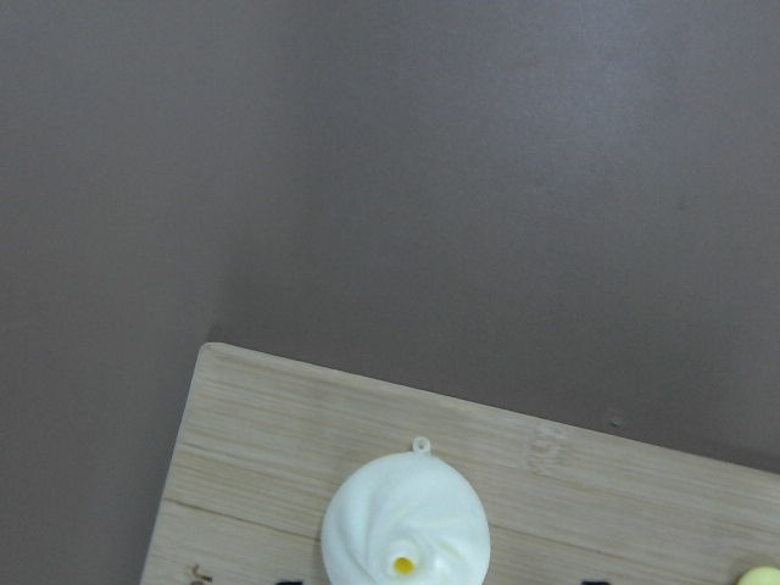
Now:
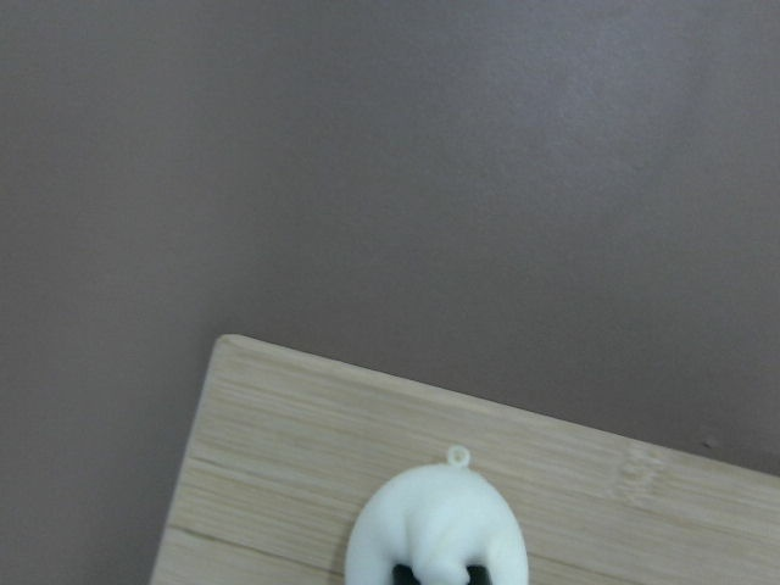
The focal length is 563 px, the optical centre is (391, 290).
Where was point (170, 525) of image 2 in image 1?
[164, 498]
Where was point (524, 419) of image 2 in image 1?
[452, 405]
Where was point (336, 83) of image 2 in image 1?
[296, 130]
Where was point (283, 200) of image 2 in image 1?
[254, 229]
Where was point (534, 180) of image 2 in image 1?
[462, 206]
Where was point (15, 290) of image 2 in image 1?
[37, 311]
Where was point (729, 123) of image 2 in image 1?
[626, 152]
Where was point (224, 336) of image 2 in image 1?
[207, 344]
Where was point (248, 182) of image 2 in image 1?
[225, 215]
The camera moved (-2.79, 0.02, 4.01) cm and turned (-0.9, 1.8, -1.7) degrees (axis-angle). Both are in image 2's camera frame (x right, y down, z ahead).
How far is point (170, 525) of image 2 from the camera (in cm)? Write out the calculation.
Match in image 1: (164, 498)
Lens distortion: small
Without the rotation = (164, 498) rotated by (0.9, -1.8, 1.7) degrees = (138, 484)
Shift in y = 484 - 525 = -41 px
Pixels from centre = 484 - 290 = 194 px
Depth = (focal length × move down - pixels from centre × move ahead) / shift = (563 × 0.02 - 194 × 4.01) / (-41) = (11.26 - 777.94) / (-41) = -766.68 / (-41) = 18.7 cm
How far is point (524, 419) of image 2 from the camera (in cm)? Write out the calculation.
Match in image 1: (452, 405)
Lens distortion: small
Without the rotation = (452, 405) rotated by (0.9, -1.8, 1.7) degrees = (431, 397)
Shift in x = 431 - 524 = -93 px
Pixels from centre = 431 - 391 = 40 px
Depth = (focal length × move right - pixels from centre × move ahead) / shift = (563 × (-2.79) - 40 × 4.01) / (-93) = (-1570.77 - 160.4) / (-93) = -1731.17 / (-93) = 18.6 cm
